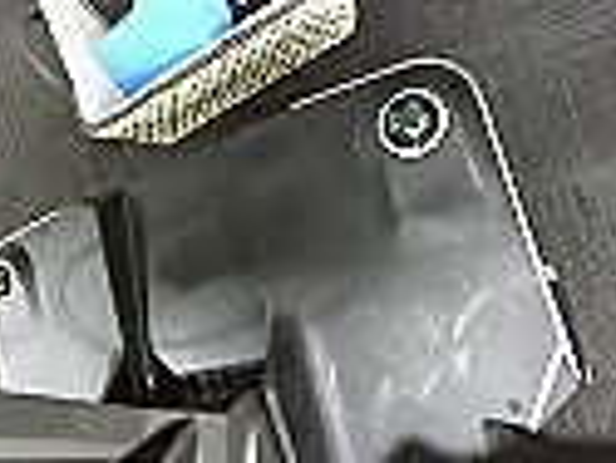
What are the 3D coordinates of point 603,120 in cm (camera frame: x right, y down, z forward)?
(36.3, -13.7, 55.8)

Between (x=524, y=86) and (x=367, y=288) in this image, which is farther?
(x=524, y=86)

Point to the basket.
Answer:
(243,76)

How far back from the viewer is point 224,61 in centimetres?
55.2

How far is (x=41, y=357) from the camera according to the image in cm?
52.2

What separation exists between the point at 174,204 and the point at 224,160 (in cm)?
8.2

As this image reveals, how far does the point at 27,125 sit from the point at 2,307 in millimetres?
482

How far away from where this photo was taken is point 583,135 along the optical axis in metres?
0.566

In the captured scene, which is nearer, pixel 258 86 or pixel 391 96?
pixel 391 96

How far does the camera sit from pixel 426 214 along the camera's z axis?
1.173 feet

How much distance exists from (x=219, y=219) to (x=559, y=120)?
0.447 meters

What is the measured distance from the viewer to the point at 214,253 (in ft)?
1.542

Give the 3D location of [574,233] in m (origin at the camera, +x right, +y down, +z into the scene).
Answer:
(0.342, 0.003, 0.582)

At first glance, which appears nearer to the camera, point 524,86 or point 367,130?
point 367,130

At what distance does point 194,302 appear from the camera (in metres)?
0.474

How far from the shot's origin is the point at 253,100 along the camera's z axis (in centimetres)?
69.6

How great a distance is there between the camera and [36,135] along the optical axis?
850mm

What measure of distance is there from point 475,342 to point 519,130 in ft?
1.175
